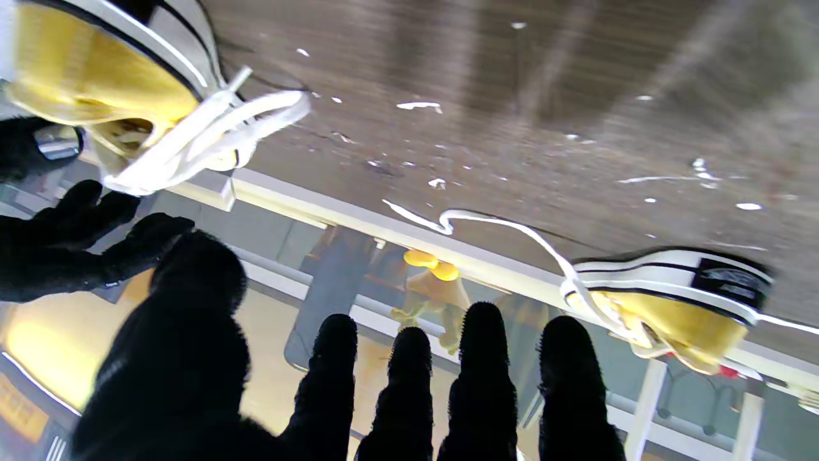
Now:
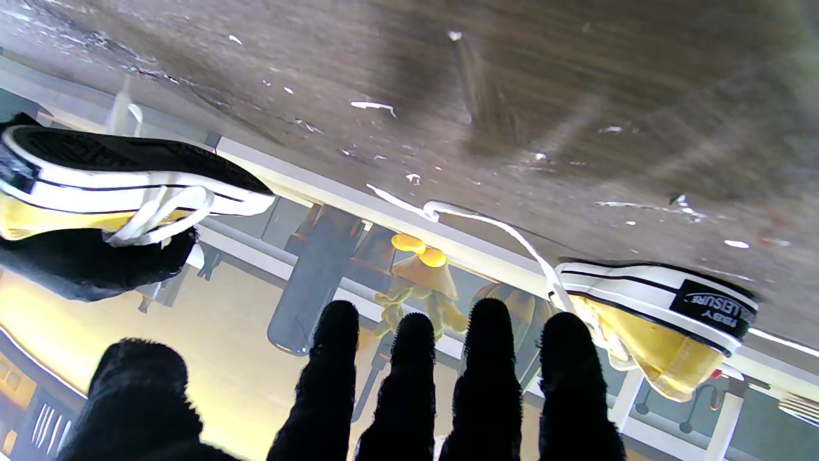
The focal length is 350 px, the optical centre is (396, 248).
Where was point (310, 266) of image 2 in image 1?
[324, 285]
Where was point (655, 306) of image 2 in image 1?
[676, 285]
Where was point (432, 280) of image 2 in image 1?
[446, 293]
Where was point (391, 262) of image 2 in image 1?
[404, 277]
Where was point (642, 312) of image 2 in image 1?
[664, 292]
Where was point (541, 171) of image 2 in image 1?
[571, 154]
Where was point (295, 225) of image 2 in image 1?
[310, 246]
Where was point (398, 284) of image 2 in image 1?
[413, 299]
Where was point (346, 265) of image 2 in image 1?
[360, 282]
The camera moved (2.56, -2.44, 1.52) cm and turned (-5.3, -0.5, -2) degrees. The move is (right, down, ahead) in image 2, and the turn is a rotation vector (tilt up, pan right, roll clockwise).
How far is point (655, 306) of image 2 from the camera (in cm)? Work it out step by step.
In image 1: (676, 285)
Lens distortion: small
With the camera's turn undone = (676, 285) rotated by (5.3, 0.5, 2) degrees = (678, 262)
Parallax in y = 262 - 306 = -44 px
Pixels from centre = 262 - 248 = 14 px
Depth = (focal length × move down - pixels from centre × move ahead) / parallax = (350 × (-2.44) - 14 × 1.52) / (-44) = (-854 - 21.28) / (-44) = -875.28 / (-44) = 19.9 cm
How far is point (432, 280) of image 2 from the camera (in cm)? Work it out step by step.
In image 1: (446, 293)
Lens distortion: small
With the camera's turn undone = (446, 293) rotated by (5.3, 0.5, 2) degrees = (448, 262)
Parallax in y = 262 - 280 = -18 px
Pixels from centre = 262 - 248 = 14 px
Depth = (focal length × move down - pixels from centre × move ahead) / parallax = (350 × (-2.44) - 14 × 1.52) / (-18) = (-854 - 21.28) / (-18) = -875.28 / (-18) = 48.6 cm
